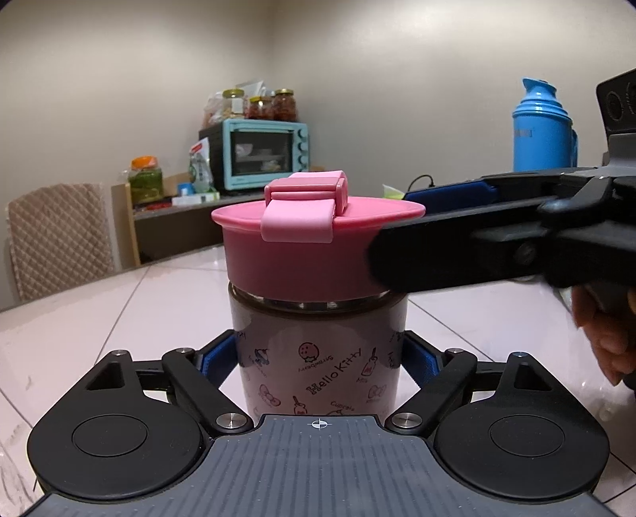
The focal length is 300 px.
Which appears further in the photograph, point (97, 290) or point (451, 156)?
point (451, 156)

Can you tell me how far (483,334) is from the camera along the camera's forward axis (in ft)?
0.88

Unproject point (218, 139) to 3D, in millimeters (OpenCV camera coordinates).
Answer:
(-398, -484, 1058)

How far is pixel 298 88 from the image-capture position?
50.40 inches

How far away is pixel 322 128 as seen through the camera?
125.3cm

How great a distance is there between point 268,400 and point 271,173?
4.057 ft

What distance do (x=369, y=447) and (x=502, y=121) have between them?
105.8cm

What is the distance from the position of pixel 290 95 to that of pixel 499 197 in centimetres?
131.1

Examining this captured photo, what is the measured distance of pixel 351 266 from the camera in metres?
0.09

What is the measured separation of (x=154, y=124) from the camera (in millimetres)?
1040

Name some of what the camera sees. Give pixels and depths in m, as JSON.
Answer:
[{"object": "Hello Kitty bottle", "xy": [318, 358], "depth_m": 0.096}, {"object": "teal toaster oven", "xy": [262, 155], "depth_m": 1.202}, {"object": "blue thermos", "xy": [543, 127], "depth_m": 0.346}, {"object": "pink screw cap", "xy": [302, 255], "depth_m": 0.084}]

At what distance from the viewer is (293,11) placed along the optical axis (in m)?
1.16

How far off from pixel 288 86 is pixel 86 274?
1253mm

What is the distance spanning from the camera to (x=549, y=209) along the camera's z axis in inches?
1.98

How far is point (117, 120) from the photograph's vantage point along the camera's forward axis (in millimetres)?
910

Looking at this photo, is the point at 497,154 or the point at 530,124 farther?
the point at 497,154

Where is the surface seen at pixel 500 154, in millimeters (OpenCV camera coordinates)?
(601, -357, 809)

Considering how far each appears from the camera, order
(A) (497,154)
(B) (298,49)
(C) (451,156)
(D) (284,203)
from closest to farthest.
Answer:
1. (D) (284,203)
2. (A) (497,154)
3. (C) (451,156)
4. (B) (298,49)
